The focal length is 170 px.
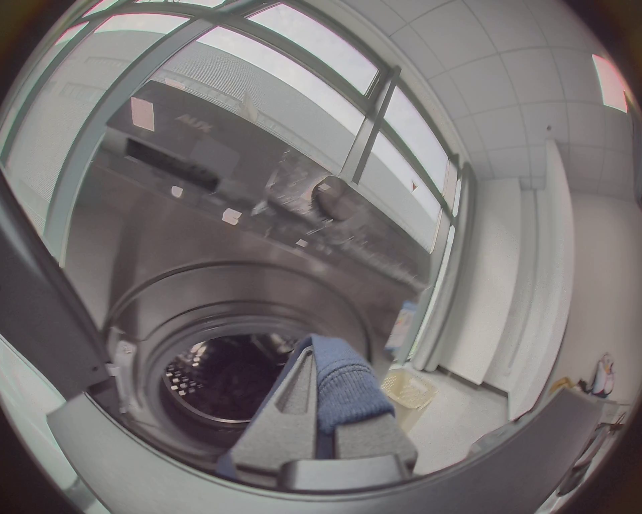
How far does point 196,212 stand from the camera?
5.82 inches

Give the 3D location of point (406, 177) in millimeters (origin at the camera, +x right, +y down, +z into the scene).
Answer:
(784, -718, 1406)

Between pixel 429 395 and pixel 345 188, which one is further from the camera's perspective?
pixel 429 395

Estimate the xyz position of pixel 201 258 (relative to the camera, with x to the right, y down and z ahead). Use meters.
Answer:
(-0.124, 0.002, 0.158)

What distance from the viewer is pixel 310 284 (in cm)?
22.3

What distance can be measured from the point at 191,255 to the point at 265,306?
4.07 inches

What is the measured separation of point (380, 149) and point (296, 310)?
143.4 centimetres

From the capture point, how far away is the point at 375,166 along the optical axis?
118.1cm

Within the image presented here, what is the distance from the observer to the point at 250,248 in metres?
0.179

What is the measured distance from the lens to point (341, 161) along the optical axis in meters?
1.139

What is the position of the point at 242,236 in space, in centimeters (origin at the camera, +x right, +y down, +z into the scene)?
(-8.3, -2.0, 17.4)

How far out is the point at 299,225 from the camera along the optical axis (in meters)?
0.197

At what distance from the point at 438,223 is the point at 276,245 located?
217.0 cm

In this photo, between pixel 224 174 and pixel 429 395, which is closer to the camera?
pixel 224 174

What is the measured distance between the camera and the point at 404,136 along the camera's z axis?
4.358 feet

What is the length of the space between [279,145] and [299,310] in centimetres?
20.9

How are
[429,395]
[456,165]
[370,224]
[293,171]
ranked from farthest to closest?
[456,165] > [429,395] > [370,224] > [293,171]

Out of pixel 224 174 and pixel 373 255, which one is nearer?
pixel 224 174

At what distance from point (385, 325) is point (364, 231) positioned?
0.616ft

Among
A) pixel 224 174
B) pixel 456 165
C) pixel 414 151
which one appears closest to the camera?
pixel 224 174

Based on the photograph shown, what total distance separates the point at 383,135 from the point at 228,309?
159.4cm

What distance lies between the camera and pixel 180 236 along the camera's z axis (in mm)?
144

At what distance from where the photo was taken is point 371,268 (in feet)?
0.852
